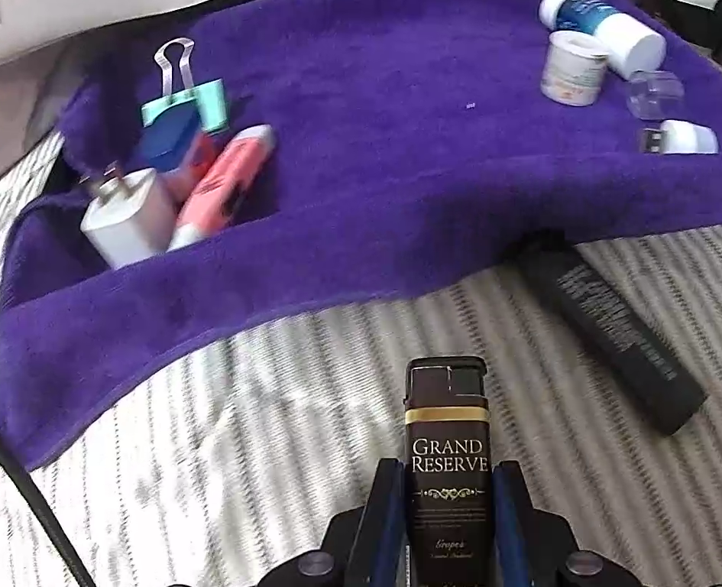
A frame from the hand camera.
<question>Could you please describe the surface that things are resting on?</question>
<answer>Things are resting on a striped, light-coloured fabric with a purple cloth spread over part of it.</answer>
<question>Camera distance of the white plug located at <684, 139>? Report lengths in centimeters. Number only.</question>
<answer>15.8</answer>
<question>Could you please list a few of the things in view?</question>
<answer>Lighter, binder clip, plug adapter, highlighter, towel</answer>
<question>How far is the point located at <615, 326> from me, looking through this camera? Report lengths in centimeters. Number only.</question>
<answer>12.8</answer>
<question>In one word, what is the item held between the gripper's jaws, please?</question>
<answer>Lighter</answer>
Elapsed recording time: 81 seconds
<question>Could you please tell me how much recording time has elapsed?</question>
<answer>81 seconds</answer>
